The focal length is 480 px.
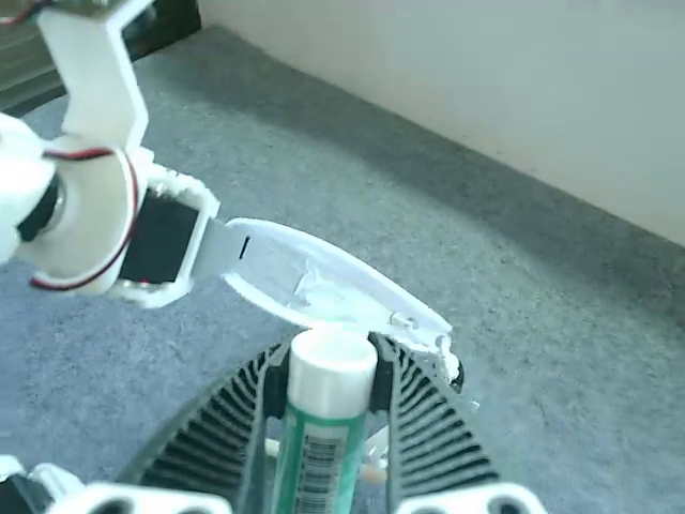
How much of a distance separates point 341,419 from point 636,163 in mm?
491

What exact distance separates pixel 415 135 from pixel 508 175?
0.411ft

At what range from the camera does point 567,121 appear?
500 millimetres

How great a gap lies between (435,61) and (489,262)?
0.243 m

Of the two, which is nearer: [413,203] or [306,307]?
[306,307]

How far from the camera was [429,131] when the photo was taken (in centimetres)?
61.0

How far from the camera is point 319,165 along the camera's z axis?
1.875ft

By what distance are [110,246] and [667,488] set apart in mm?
406

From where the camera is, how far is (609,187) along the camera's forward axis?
52.1 centimetres

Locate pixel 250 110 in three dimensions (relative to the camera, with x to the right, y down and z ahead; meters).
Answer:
(-0.136, -0.193, 0.635)

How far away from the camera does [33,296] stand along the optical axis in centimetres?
45.4

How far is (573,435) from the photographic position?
1.235ft

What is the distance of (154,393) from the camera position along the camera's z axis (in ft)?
1.289

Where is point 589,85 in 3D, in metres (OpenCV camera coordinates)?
(0.224, -0.164, 0.463)

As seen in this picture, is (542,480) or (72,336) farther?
(72,336)

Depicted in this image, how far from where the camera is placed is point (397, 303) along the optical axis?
0.757 feet

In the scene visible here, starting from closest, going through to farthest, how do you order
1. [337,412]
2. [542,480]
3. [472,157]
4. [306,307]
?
[337,412] < [306,307] < [542,480] < [472,157]

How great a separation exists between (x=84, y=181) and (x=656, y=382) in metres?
0.440

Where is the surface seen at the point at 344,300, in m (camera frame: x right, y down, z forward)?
(-0.005, 0.021, 0.235)

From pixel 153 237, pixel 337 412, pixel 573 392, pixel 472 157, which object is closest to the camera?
pixel 337 412

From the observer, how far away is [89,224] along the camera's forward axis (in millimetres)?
155

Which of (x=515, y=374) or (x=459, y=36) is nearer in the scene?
(x=515, y=374)

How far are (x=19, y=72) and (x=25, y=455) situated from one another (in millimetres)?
515
